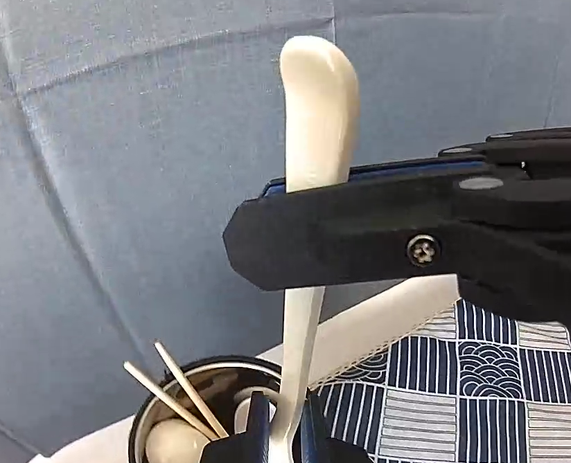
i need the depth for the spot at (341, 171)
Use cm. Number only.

8.1

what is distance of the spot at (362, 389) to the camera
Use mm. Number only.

386

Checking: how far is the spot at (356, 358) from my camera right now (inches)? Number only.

16.7

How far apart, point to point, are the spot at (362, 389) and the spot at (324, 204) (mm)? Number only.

356

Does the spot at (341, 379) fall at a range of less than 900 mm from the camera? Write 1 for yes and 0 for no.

1

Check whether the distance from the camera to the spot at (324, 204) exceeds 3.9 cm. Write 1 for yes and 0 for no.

1

